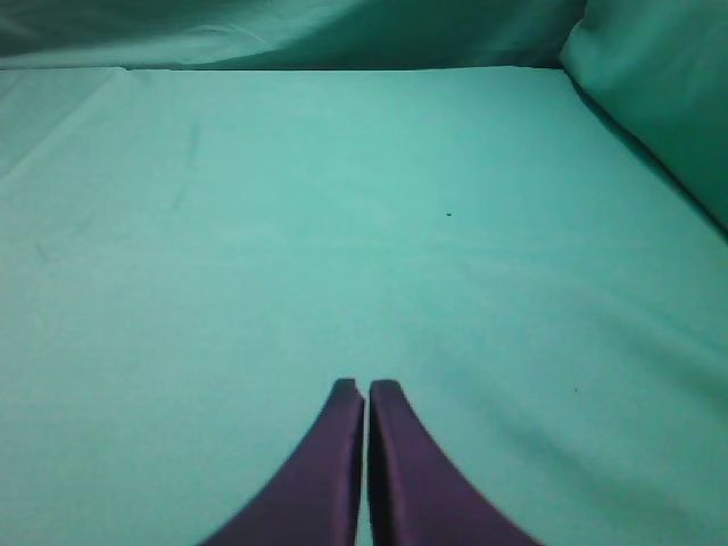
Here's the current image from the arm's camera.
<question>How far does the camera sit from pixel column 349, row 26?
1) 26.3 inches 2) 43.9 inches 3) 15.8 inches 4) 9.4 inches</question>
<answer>1)</answer>
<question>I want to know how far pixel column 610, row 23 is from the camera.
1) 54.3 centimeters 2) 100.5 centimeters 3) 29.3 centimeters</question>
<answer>1)</answer>
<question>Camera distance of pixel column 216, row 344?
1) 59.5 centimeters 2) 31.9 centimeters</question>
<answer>2)</answer>
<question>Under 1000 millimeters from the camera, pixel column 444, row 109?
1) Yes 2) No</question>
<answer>1)</answer>
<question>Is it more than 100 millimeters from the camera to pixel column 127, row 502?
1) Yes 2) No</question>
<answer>1)</answer>
